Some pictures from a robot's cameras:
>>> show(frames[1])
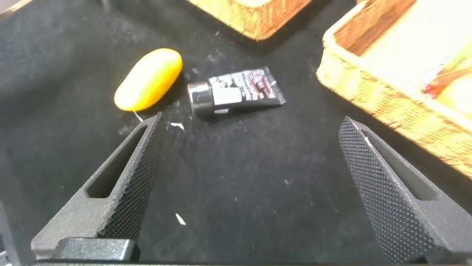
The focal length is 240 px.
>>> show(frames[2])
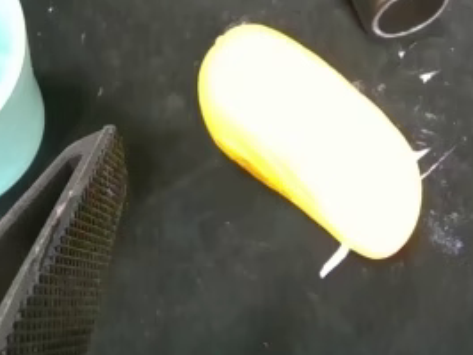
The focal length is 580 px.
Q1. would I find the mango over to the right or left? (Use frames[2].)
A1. right

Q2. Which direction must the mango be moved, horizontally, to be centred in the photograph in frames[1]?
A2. right

